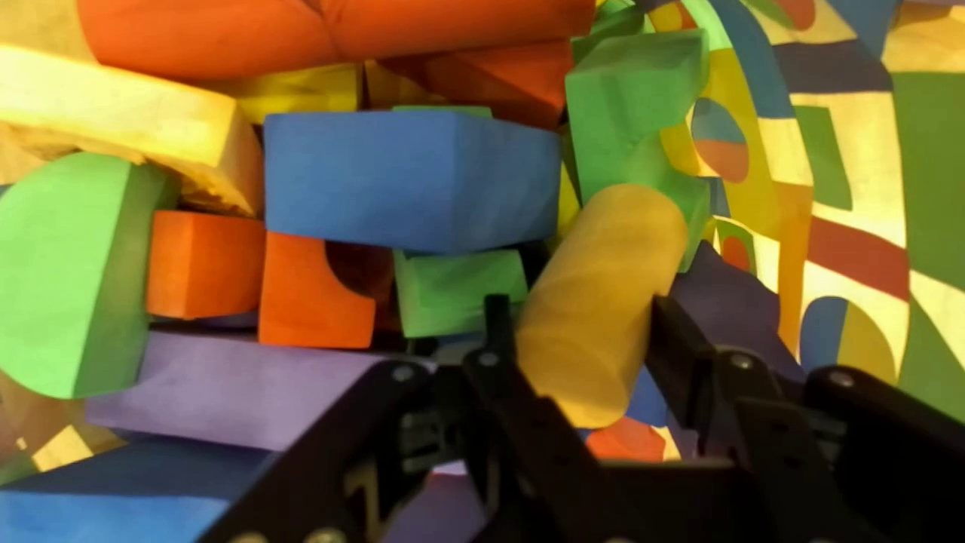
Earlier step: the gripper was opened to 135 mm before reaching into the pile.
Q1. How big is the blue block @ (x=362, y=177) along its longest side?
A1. 4.0 inches

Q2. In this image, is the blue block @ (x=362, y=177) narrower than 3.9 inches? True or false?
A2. true

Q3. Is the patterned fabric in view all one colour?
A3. no, it's multicoloured

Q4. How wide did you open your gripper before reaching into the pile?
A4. 135 mm

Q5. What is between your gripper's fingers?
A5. a yellow-orange cylinder

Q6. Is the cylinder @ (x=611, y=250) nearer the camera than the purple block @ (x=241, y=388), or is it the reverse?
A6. the cylinder

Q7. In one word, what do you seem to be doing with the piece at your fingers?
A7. grasping

